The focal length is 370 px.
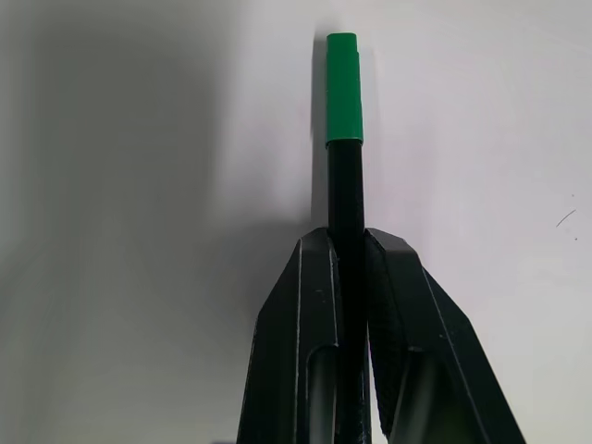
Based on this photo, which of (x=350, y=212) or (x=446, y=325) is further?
(x=350, y=212)

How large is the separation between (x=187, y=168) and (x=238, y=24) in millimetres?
49

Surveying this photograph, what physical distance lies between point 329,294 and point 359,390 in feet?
0.097

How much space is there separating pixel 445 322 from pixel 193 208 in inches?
2.75

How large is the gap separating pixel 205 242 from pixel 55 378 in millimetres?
52

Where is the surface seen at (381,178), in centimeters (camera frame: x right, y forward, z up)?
(2.8, 11.2, 1.3)

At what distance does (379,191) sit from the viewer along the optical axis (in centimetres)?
11.1

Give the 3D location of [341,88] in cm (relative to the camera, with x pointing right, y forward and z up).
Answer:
(1.4, 10.0, 3.7)

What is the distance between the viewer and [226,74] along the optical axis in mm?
109

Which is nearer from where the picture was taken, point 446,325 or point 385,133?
point 446,325

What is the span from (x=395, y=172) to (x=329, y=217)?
0.032 m

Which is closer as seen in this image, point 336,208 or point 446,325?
point 446,325

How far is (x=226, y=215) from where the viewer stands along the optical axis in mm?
103

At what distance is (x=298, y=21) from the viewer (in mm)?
117

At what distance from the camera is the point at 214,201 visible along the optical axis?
103mm

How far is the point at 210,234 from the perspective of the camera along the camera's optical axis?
4.00 inches

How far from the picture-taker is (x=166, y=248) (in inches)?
3.93

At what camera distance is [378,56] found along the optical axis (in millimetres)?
119

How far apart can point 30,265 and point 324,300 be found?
0.081 m

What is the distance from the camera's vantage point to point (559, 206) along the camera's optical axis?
12.0 centimetres

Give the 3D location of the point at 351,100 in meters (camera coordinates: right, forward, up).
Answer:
(0.016, 0.100, 0.033)
